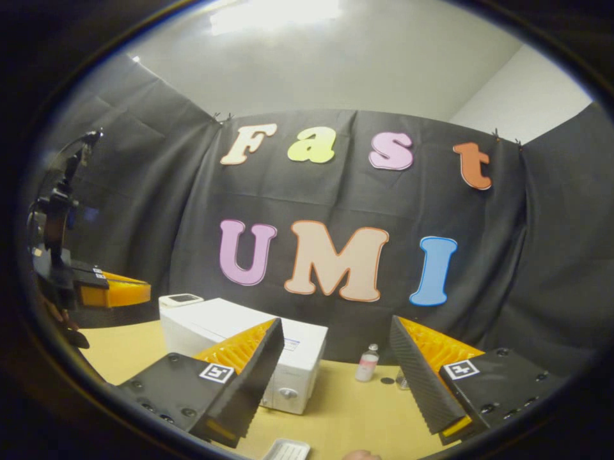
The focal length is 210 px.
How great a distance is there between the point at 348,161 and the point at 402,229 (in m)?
0.391

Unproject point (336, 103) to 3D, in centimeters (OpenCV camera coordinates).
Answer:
(26.2, -155.3, 179.9)

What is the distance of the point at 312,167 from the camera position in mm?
849

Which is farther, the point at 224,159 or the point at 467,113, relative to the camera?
the point at 467,113

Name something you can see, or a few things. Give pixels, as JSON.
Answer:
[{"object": "small clear bottle", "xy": [366, 363]}]

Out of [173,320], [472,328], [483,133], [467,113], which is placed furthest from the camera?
[467,113]

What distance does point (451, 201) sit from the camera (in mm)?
673

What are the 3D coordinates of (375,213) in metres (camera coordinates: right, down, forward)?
(0.257, -0.071, 0.742)

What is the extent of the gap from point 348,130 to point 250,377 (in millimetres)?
1019

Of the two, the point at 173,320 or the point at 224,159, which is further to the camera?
the point at 224,159

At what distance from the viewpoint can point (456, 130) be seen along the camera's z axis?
0.719 m

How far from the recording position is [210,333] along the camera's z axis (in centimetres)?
40.0

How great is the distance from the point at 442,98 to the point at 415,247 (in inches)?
81.38

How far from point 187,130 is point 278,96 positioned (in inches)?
48.80

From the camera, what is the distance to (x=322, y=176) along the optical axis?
82.7cm

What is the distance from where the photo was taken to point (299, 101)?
1.784 meters

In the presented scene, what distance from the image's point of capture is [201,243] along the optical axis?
3.000 ft

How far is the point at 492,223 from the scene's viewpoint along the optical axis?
0.601m
